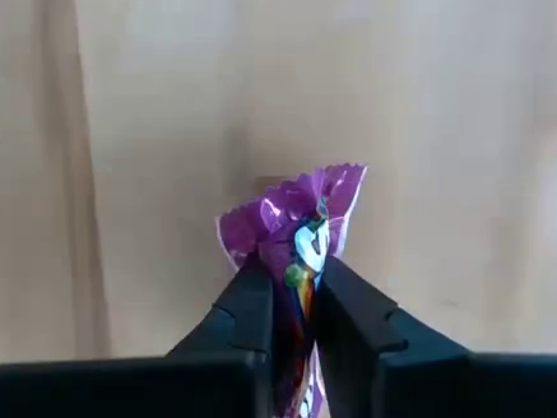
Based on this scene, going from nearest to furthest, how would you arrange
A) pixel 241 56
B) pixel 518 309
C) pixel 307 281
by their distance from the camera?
pixel 307 281
pixel 241 56
pixel 518 309

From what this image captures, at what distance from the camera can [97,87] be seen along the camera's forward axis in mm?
111

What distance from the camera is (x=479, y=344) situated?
14.8 cm

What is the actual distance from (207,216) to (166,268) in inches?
0.81

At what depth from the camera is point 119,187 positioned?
0.117 metres

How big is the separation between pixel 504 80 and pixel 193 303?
0.387ft

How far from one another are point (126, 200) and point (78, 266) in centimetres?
2.5

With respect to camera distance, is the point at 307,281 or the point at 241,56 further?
the point at 241,56

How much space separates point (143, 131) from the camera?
0.378 feet

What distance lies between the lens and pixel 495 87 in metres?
0.128

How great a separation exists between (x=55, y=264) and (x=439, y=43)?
131mm

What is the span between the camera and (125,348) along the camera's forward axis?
12.9 centimetres

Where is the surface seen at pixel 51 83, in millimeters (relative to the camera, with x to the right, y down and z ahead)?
(-62, -34, 109)

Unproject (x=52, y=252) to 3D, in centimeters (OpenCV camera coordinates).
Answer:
(-6.7, 1.3, 11.9)

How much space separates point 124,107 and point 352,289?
79 millimetres

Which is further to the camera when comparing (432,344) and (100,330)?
(100,330)

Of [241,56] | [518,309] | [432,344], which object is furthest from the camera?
[518,309]

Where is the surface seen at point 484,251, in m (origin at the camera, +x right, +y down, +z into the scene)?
(0.069, 0.014, 0.140)

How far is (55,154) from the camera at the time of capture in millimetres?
113

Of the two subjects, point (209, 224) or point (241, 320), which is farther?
point (209, 224)

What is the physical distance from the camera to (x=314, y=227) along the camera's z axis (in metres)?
0.095

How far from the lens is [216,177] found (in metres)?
0.121
